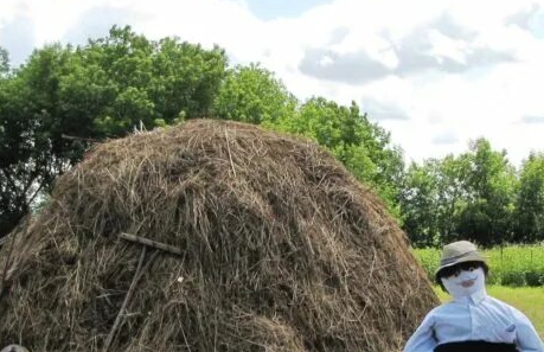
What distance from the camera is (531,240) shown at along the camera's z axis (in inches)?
3079

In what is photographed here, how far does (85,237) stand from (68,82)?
42.2 metres

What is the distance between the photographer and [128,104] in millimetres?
49887

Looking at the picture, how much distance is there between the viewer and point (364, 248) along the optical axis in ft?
35.1

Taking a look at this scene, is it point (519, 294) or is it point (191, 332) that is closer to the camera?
point (191, 332)

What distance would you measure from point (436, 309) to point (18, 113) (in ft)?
154

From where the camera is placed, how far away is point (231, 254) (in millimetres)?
9668

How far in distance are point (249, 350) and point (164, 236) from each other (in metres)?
1.22

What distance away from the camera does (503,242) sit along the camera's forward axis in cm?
7823

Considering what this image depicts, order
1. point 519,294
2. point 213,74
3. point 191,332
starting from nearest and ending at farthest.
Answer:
point 191,332 → point 519,294 → point 213,74

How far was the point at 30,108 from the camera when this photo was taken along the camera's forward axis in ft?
170

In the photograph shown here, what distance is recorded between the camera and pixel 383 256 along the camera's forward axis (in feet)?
35.5

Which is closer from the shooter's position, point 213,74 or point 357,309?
point 357,309

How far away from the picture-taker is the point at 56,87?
172 ft

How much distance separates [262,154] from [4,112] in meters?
43.4

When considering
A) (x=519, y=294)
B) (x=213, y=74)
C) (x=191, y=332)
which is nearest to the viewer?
(x=191, y=332)

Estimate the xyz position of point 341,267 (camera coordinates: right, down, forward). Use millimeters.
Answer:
(622, 812, 10255)

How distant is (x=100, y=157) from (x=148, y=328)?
197 centimetres

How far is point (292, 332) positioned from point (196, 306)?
0.82m

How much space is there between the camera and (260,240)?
9763 mm

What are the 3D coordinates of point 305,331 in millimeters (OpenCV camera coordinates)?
(278, 1300, 9631)

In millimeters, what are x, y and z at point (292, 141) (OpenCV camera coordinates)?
(194, -327, 11116)

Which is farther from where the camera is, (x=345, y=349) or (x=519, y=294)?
(x=519, y=294)
